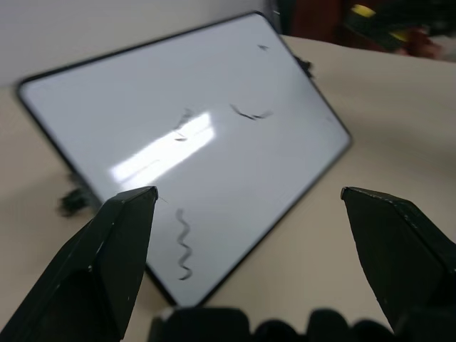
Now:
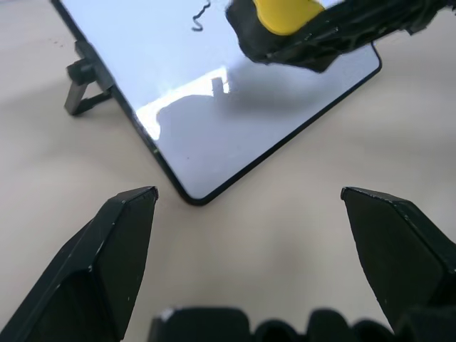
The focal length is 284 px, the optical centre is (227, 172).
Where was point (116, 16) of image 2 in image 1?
[106, 140]
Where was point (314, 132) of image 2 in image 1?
[296, 216]
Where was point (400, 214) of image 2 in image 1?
on the gripper
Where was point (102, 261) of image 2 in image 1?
on the gripper
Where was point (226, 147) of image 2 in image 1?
[214, 249]
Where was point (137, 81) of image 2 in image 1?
hidden
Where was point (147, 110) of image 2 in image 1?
hidden
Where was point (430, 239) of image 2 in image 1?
on the gripper
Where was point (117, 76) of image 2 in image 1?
hidden
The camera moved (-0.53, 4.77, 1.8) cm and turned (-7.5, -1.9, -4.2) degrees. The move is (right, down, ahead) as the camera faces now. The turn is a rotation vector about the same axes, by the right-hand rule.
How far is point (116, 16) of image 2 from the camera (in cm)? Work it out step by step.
In image 1: (106, 140)
Lens distortion: small
Without the rotation = (106, 140) rotated by (7.5, 1.9, 4.2) degrees = (118, 94)
Shift in y = 94 − 16 = 78 px
Pixels from centre = 94 − 172 = -78 px
Depth = (focal length × move down − pixels from centre × move ahead) / shift = (284 × 4.77 − (-78) × 1.8) / 78 = (1354.68 − (-140.4)) / 78 = 1495.08 / 78 = 19.2 cm
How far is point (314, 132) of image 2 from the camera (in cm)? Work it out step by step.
In image 1: (296, 216)
Lens distortion: small
Without the rotation = (296, 216) rotated by (7.5, 1.9, 4.2) degrees = (303, 184)
Shift in y = 184 − 132 = 52 px
Pixels from centre = 184 − 172 = 12 px
Depth = (focal length × move down − pixels from centre × move ahead) / shift = (284 × 4.77 − 12 × 1.8) / 52 = (1354.68 − 21.6) / 52 = 1333.08 / 52 = 25.6 cm
